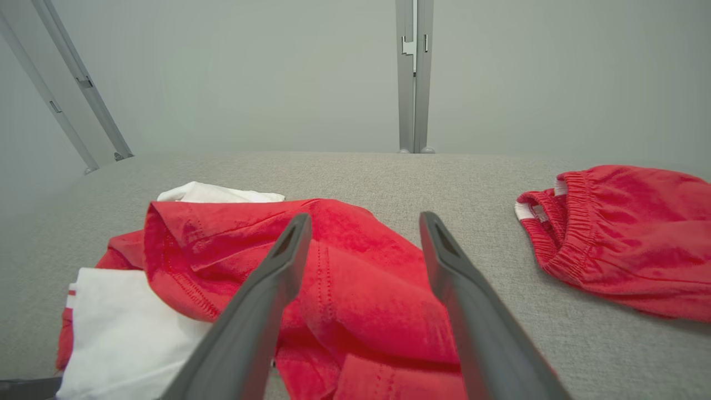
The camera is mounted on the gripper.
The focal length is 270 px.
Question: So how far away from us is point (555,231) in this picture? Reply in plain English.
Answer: The camera is separated from point (555,231) by 209mm.

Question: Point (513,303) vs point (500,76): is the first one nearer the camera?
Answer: yes

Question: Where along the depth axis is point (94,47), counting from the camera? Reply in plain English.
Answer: The camera sees point (94,47) at a depth of 701mm.

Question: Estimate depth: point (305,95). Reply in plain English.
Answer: Point (305,95) sits 653mm from the camera.

